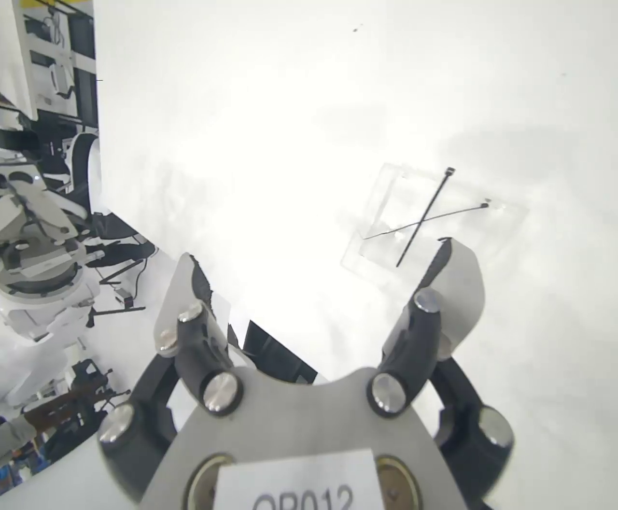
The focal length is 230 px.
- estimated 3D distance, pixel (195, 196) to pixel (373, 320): 12 in.
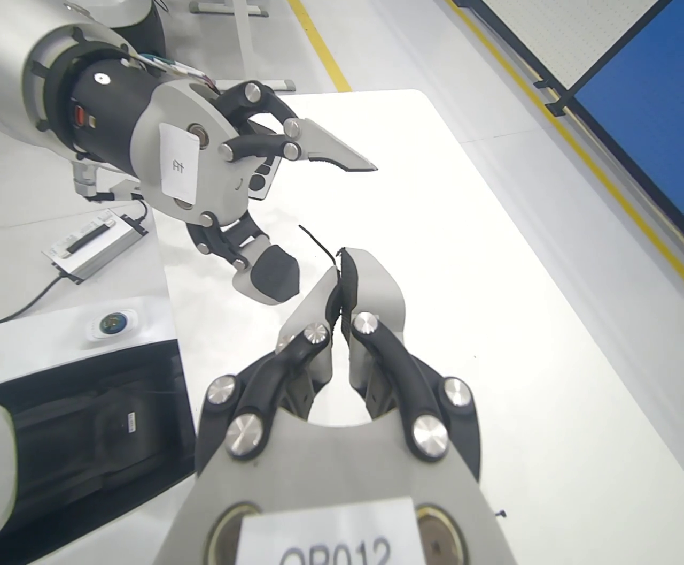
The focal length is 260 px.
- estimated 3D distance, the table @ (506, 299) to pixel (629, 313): 58 in.
